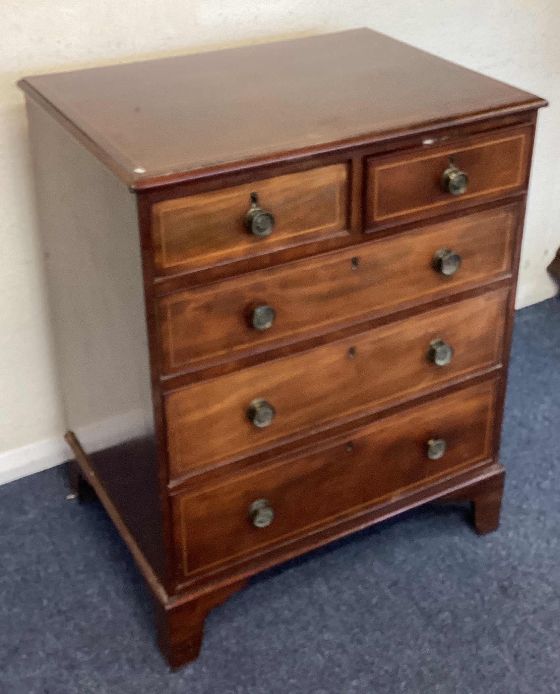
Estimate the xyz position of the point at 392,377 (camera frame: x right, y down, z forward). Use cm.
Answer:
(20, 5, 148)

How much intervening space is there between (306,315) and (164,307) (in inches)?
9.6

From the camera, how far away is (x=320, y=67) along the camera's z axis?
4.84 ft

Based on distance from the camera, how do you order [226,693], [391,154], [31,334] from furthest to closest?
[31,334] > [226,693] > [391,154]

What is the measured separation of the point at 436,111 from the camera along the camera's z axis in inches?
50.3

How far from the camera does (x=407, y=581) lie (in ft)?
5.48

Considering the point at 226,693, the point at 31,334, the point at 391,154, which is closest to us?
the point at 391,154

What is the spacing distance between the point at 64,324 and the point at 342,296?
602mm

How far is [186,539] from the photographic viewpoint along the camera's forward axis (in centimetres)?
140

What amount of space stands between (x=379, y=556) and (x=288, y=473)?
0.39m

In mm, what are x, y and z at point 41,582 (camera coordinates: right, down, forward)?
(-466, 461, 1673)

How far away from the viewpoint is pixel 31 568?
170 cm

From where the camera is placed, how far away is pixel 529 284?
2.52 meters

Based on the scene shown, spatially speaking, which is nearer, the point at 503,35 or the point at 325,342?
the point at 325,342

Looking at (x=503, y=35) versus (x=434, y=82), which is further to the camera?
(x=503, y=35)

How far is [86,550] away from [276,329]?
2.42ft

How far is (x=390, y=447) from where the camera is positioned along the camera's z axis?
1554mm

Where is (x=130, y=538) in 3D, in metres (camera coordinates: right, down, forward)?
(-0.27, 0.35, 1.57)

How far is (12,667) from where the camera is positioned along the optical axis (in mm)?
1506

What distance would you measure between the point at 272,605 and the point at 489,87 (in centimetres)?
100

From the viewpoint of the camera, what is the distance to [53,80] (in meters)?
1.42

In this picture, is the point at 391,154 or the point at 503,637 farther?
the point at 503,637

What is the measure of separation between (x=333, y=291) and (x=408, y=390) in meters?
0.29
